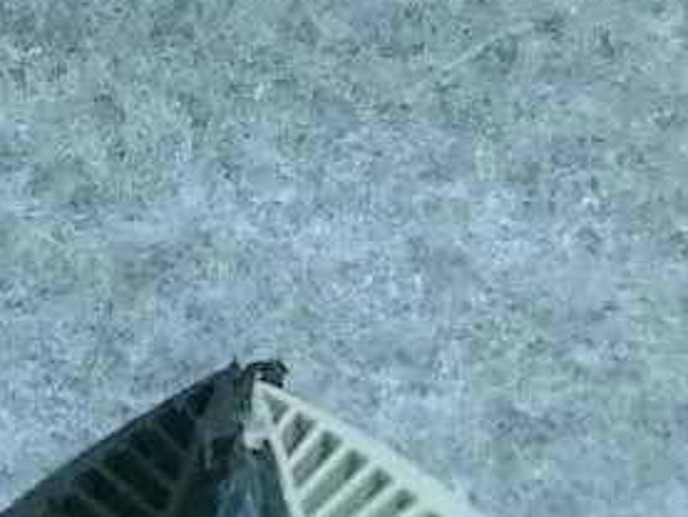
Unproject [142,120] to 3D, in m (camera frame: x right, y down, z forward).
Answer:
(-0.024, -0.017, 0.134)

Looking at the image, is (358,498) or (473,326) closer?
(358,498)

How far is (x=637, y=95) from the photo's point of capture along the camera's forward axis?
0.13 metres

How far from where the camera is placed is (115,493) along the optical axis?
107 mm

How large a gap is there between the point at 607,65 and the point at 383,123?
0.03 metres

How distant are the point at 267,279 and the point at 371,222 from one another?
0.01 meters

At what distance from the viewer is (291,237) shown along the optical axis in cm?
13.3

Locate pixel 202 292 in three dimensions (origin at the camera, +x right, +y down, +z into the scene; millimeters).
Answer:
(-17, 4, 133)

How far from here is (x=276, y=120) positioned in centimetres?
13.3

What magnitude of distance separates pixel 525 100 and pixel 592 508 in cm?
4.7

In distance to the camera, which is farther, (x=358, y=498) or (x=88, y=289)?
(x=88, y=289)

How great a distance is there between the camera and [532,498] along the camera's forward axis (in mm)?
131

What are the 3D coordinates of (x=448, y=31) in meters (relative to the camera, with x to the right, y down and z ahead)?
(0.012, -0.027, 0.132)

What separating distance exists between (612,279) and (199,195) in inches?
1.93

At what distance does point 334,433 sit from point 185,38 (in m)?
0.05

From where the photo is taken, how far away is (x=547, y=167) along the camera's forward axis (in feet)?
0.43

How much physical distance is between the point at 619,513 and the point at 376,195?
0.04m

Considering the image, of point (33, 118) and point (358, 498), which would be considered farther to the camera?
point (33, 118)

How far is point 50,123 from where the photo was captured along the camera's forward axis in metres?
0.14

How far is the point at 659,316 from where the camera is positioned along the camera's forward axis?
0.13m

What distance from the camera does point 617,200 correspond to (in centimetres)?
13.1
